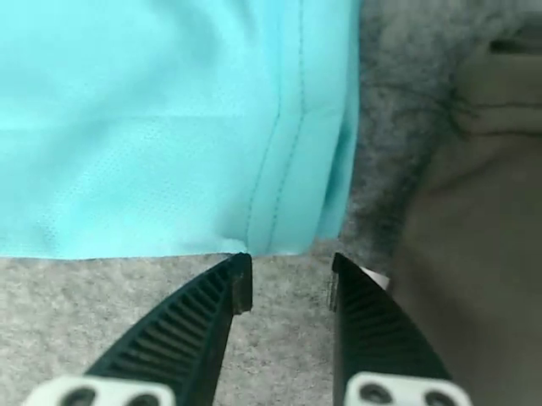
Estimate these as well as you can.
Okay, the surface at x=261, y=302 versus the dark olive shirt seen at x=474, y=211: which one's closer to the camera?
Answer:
The dark olive shirt seen at x=474, y=211.
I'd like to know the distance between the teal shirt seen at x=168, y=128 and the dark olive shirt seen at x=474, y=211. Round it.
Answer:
9 centimeters.
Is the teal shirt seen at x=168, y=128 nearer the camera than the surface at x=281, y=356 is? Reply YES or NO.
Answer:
YES.
